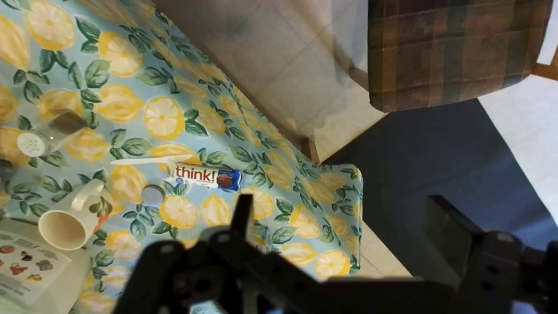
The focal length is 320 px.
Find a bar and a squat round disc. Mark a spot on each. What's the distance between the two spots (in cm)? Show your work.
Bar: at (207, 176), depth ≈ 59.2 cm
Squat round disc: at (152, 195), depth ≈ 63.1 cm
Difference across the image ≈ 12.2 cm
Depth difference = 63.1 − 59.2 = 3.9 cm
Distance = √(difference across the image² + depth difference²) = √(12.2² + 3.9²) = 12.8 cm
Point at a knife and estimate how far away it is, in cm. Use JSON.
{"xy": [150, 160], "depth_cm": 60.1}
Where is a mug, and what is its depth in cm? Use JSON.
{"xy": [89, 216], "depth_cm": 54.9}
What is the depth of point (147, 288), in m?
0.084
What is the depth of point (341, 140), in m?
1.399
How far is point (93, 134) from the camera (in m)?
0.580
